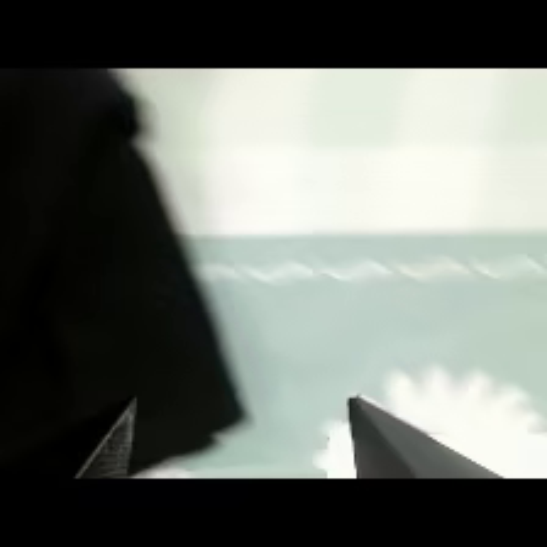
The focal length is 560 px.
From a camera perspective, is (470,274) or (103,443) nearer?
(103,443)

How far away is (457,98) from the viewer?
254mm

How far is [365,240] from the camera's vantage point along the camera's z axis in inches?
10.92

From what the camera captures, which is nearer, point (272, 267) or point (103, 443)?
point (103, 443)

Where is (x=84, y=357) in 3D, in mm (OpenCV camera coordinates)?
(-81, 29, 296)

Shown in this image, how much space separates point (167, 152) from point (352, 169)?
3.47 inches

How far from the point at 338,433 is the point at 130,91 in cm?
20.8

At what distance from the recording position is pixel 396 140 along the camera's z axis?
26.1 centimetres

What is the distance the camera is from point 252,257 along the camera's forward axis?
0.280 m

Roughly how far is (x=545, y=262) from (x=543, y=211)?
2.6 centimetres

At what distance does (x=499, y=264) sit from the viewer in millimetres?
281

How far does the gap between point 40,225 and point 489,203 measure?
21.8cm

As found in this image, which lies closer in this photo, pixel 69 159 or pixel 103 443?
pixel 103 443

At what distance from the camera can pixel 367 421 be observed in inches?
6.85

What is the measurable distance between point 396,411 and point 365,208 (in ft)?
0.378

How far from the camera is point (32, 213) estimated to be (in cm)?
27.2

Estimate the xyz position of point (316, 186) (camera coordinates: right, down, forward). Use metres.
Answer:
(0.038, -0.056, 0.268)

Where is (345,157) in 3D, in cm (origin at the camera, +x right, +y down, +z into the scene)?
(5.1, -6.9, 26.4)

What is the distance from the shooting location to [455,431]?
314 mm

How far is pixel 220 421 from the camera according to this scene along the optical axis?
0.309 meters

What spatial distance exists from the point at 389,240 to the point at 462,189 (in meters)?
0.041
